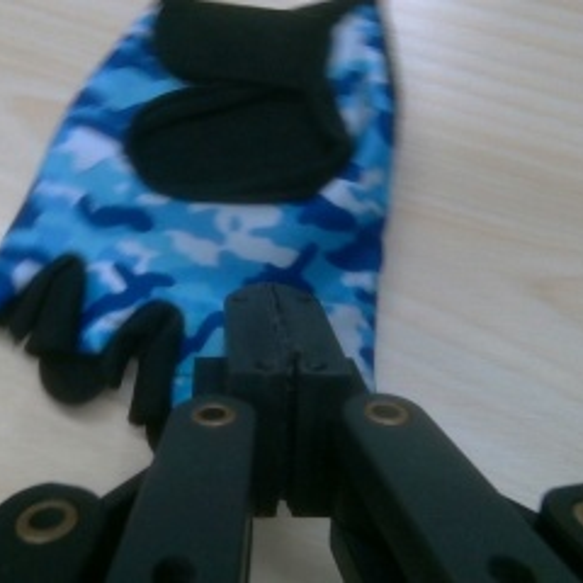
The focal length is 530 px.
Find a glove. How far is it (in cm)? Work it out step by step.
Pixel: (210, 188)
Edge pixels: (20, 212), (385, 212)
Size in the image = 385 - 20 = 365 px
Actual size: about 8.8 cm
Depth = focal length * actual size / size in the image = 530 * 8.8 / 365 = 12.8 cm
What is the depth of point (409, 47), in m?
0.156
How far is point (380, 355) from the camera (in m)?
0.115
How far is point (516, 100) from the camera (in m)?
0.145
